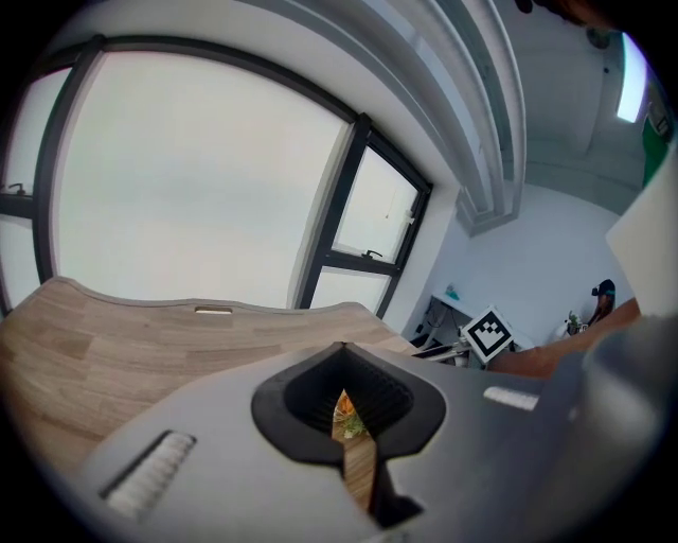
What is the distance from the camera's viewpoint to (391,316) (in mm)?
1537

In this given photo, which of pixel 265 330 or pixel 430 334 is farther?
pixel 430 334

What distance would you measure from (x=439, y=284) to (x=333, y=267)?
128.5 centimetres

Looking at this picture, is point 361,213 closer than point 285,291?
No

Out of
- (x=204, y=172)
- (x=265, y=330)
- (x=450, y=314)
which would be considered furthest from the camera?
(x=450, y=314)

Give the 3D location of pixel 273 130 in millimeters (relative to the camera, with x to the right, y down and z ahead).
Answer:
(-332, -677, 628)

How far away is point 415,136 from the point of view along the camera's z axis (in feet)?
2.552

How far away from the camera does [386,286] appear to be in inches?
61.62

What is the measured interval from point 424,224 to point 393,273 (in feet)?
1.799

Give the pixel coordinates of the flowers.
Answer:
(348, 418)

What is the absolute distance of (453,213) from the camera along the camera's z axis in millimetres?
1204

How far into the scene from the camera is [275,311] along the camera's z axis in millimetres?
552

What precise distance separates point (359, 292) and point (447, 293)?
1410 millimetres

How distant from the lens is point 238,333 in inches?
15.14

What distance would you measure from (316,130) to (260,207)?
53.4 centimetres

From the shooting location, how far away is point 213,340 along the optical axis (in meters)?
0.321

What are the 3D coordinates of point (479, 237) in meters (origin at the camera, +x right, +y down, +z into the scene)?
(1.828, -0.374, 1.691)

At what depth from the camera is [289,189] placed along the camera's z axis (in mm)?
791
